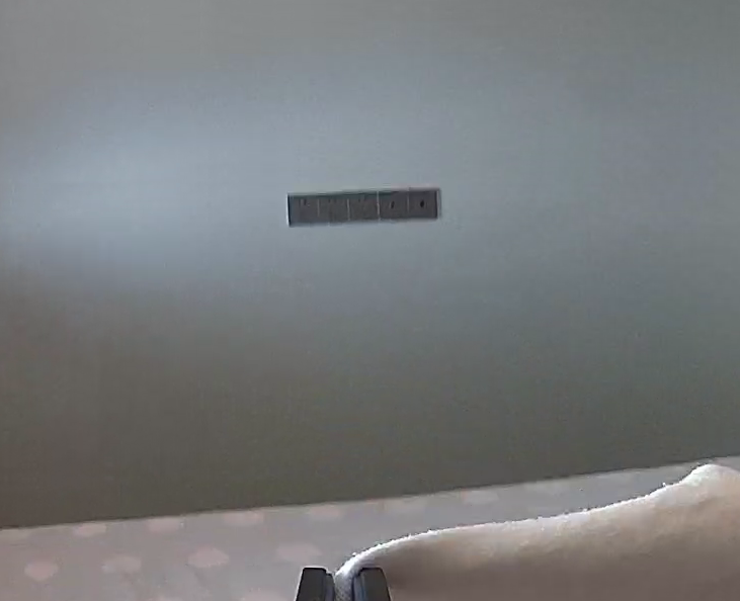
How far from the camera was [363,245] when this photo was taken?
85.01 inches

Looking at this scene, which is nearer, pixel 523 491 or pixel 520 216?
pixel 523 491

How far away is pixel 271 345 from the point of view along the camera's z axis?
7.015 feet

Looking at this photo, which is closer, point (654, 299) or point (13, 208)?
point (13, 208)

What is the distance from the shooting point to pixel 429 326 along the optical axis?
2.198m

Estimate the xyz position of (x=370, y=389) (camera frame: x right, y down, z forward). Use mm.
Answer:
(0, 255, 2184)

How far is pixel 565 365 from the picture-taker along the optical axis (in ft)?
7.432

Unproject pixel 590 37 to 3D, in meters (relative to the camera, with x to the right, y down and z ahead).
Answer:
(0.679, -0.829, 2.193)

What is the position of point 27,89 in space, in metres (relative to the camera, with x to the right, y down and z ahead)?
(-0.967, -0.635, 1.971)

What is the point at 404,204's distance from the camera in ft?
7.111

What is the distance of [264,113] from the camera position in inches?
82.09

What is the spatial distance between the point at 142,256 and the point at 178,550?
3.423 feet

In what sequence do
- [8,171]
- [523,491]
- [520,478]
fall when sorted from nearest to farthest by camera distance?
[523,491], [8,171], [520,478]

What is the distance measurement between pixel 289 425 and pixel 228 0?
1.244 metres

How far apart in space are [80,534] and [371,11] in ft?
5.240

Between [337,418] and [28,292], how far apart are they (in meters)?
0.971

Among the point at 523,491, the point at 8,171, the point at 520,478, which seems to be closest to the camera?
the point at 523,491

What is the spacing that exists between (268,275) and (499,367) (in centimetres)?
72.9

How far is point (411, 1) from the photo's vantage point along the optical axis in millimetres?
2108

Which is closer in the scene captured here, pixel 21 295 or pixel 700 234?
pixel 21 295

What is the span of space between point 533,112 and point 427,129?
1.084ft

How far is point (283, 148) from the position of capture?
210.5 centimetres

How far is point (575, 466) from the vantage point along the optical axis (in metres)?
2.298
